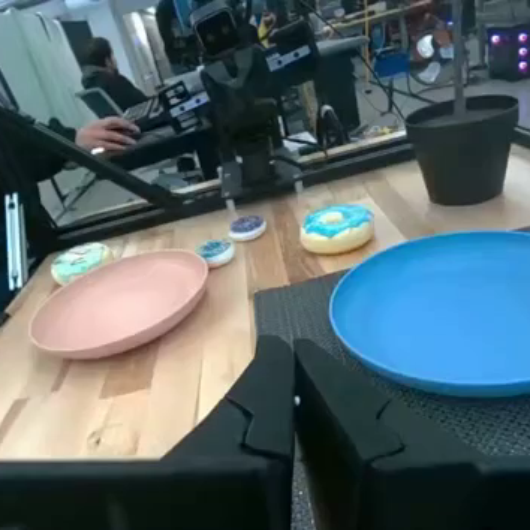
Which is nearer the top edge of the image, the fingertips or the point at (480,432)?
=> The fingertips.
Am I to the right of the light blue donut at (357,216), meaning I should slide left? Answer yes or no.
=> No.
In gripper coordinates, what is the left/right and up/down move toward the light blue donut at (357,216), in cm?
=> Right 10.8 cm, down 6.9 cm.
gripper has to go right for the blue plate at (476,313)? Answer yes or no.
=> Yes.
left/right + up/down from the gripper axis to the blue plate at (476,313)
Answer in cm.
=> Right 16.0 cm, down 9.7 cm.
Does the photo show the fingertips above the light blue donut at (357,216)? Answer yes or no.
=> No.
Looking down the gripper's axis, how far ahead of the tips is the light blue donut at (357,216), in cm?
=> Approx. 42.2 cm.
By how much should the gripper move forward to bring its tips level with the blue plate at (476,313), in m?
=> Approx. 0.233 m.
